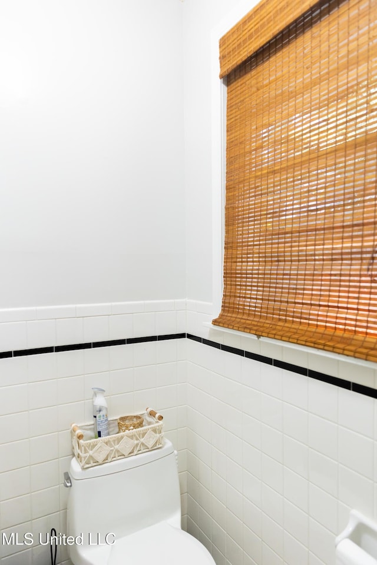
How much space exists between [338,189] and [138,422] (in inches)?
46.4

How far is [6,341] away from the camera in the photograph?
138cm

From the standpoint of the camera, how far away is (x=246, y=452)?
1359 mm

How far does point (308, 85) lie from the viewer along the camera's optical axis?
3.51 feet

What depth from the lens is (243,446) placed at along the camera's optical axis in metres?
1.38

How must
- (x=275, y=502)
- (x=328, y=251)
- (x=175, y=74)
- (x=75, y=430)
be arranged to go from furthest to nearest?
(x=175, y=74) → (x=75, y=430) → (x=275, y=502) → (x=328, y=251)

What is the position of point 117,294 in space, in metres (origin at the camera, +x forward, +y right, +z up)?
(1.60, -0.31, -0.05)

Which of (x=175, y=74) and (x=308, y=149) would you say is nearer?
(x=308, y=149)

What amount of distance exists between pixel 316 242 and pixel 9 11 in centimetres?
140

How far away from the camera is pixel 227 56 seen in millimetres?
1383

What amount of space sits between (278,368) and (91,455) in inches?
30.1

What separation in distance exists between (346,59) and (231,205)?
604 millimetres

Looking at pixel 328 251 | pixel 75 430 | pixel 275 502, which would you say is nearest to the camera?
pixel 328 251

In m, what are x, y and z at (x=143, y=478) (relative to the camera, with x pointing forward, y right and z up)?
(1.44, -0.18, -0.78)

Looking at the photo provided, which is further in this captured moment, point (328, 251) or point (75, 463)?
point (75, 463)

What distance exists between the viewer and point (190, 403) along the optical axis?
1.75 metres

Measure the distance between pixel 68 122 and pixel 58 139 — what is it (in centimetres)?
9

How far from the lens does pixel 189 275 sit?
174 centimetres

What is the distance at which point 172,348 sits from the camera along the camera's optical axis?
5.71 feet

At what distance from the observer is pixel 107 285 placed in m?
1.58

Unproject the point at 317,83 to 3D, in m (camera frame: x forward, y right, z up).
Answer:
(1.04, 0.37, 0.57)

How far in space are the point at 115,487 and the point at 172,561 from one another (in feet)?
1.04

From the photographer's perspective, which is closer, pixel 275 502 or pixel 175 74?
pixel 275 502
